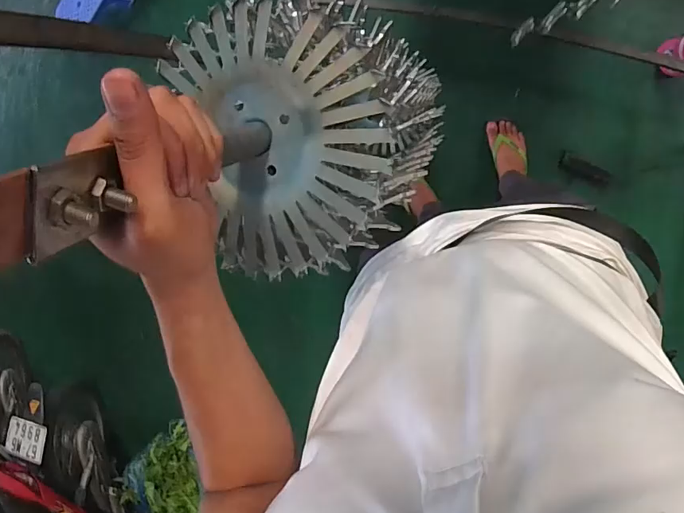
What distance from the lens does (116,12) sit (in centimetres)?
141.8

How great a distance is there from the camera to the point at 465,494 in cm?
17.8

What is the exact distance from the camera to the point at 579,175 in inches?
52.06

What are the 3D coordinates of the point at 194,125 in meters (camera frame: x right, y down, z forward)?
(-0.073, -0.060, 0.223)

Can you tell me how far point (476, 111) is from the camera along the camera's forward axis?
51.44 inches

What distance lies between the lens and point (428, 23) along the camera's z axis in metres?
1.23

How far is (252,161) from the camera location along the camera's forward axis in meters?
0.36

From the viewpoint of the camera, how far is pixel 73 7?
136.4 centimetres

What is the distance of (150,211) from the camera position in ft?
0.63

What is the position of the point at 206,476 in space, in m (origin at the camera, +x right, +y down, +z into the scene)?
(-0.116, 0.170, 0.351)

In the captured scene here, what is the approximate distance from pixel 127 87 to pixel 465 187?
1.29 m

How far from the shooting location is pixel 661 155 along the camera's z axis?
4.171 feet

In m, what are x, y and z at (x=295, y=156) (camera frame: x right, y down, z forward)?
(-0.035, -0.072, 0.352)
